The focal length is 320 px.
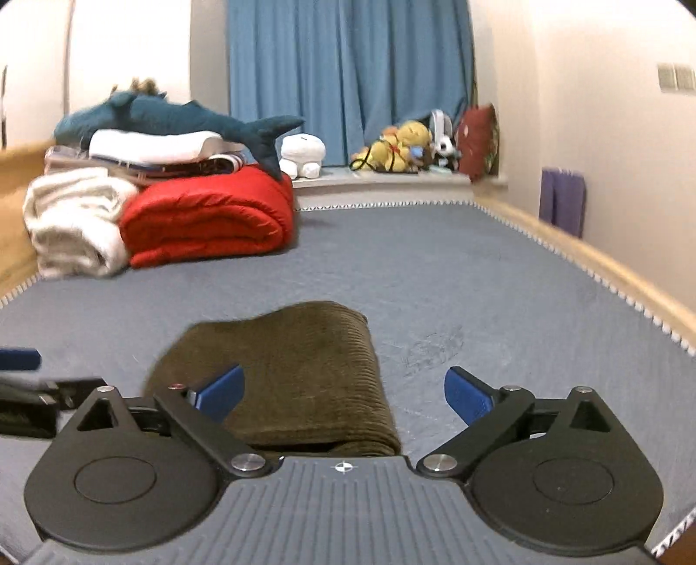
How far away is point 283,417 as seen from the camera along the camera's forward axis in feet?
1.14

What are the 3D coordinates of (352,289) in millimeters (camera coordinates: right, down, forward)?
(8, -11, 781)

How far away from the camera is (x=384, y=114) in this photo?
1.90m

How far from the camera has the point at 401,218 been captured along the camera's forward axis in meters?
1.32

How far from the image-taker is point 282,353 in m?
0.44

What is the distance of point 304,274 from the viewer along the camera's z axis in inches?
34.67

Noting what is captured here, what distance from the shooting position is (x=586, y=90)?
3.002ft

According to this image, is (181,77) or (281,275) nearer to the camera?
(281,275)

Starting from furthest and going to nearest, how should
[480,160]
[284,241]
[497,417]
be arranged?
[480,160] → [284,241] → [497,417]

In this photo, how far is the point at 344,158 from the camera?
2046 millimetres

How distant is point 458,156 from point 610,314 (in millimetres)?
1253

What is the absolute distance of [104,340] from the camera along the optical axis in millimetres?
614

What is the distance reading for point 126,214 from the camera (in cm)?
93.1

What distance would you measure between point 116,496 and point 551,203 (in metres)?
1.48

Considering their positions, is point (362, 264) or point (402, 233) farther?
point (402, 233)

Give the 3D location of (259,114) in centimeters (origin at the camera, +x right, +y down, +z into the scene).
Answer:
(-59.9, -121.0, 190.1)

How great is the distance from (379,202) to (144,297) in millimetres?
1135

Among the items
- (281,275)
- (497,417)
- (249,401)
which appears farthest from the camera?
(281,275)

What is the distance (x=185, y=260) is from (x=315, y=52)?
5.560 ft

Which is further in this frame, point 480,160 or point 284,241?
point 480,160

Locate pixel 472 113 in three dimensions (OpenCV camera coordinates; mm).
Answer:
(628, -920, 1399)

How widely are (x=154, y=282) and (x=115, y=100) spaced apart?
848 mm

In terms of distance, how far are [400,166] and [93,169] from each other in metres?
1.44
